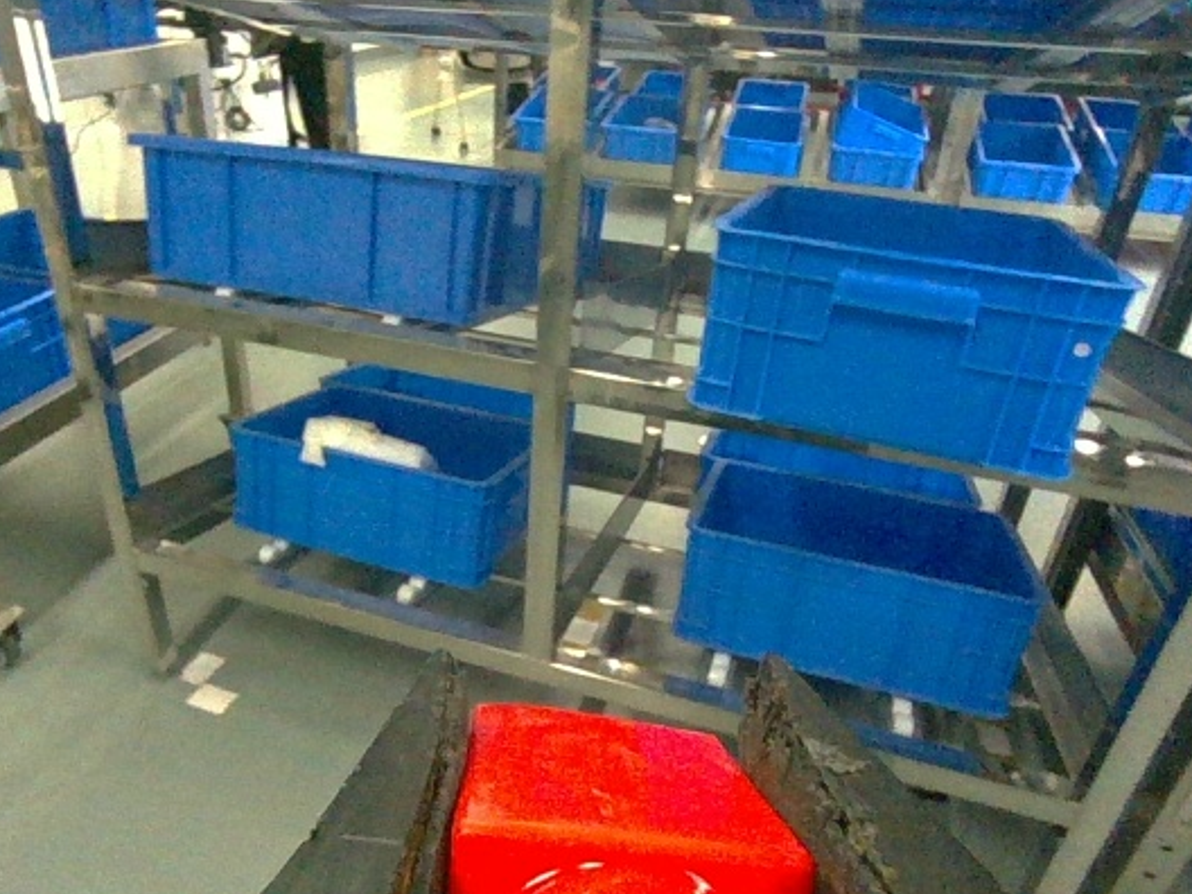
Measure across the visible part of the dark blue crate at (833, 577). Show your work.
Physical size ≈ 41.1 cm
Opposite edges: (690, 543), (1032, 625)
Size in the image = √((1032 - 690)² + (625 - 543)²) = 352 px
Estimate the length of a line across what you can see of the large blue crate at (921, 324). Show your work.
Physical size ≈ 30.9 cm
Opposite edges: (713, 284), (1101, 359)
Size in the image = √((1101 - 713)² + (359 - 284)²) = 395 px
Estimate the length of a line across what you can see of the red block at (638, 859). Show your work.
Physical size ≈ 3.0 cm
Opposite edges: (452, 850), (810, 868)
Size in the image = √((810 - 452)² + (868 - 850)²) = 358 px
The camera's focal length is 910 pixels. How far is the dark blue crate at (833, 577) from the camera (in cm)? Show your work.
Distance from the camera = focal length × physical size / size in the image = 910 × 41.1 / 352 = 106.3 cm
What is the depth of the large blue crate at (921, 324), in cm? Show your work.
Distance from the camera = focal length × physical size / size in the image = 910 × 30.9 / 395 = 71.2 cm
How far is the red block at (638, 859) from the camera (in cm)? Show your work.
Distance from the camera = focal length × physical size / size in the image = 910 × 3.0 / 358 = 7.6 cm
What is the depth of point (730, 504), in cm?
143.4
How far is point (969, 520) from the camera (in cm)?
132.6
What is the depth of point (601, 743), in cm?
9.0
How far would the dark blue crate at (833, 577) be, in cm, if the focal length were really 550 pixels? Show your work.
Distance from the camera = focal length × physical size / size in the image = 550 × 41.1 / 352 = 64.2 cm
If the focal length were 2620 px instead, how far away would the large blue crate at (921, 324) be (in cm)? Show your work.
Distance from the camera = focal length × physical size / size in the image = 2620 × 30.9 / 395 = 205.0 cm
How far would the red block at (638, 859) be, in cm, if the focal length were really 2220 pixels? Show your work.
Distance from the camera = focal length × physical size / size in the image = 2220 × 3.0 / 358 = 18.6 cm
